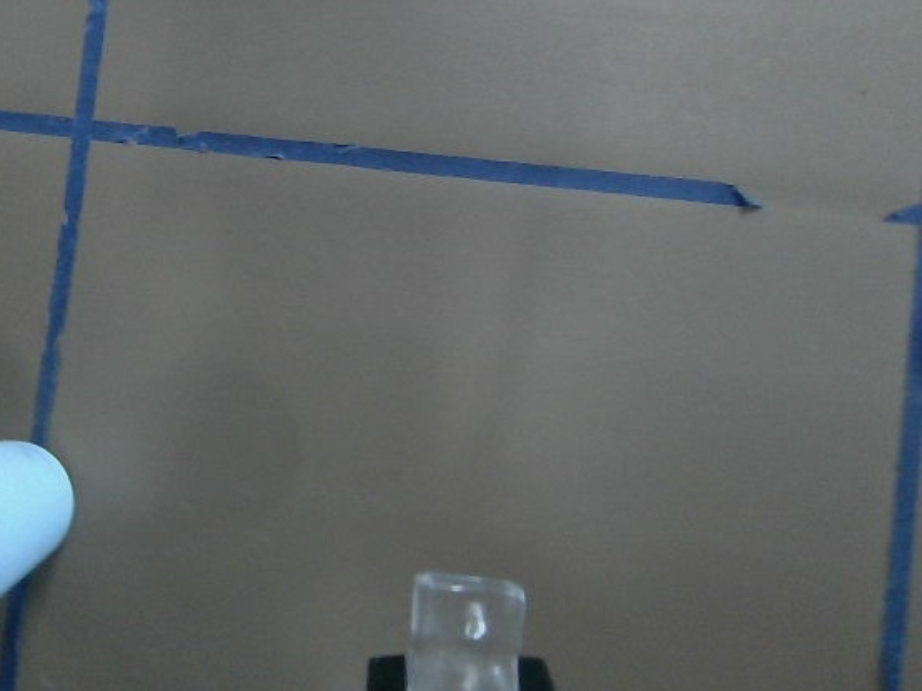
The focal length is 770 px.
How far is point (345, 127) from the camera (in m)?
0.363
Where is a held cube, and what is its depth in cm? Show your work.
Location: (468, 625)
Edge pixels: (410, 630), (521, 639)
Apparent size = sqrt((521 - 410)^2 + (639 - 630)^2) = 111 px
Physical size: about 2.3 cm
Distance from the camera = focal length * physical size / apparent size = 770 * 2.3 / 111 = 16.0 cm
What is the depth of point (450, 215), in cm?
35.6
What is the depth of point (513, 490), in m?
0.348
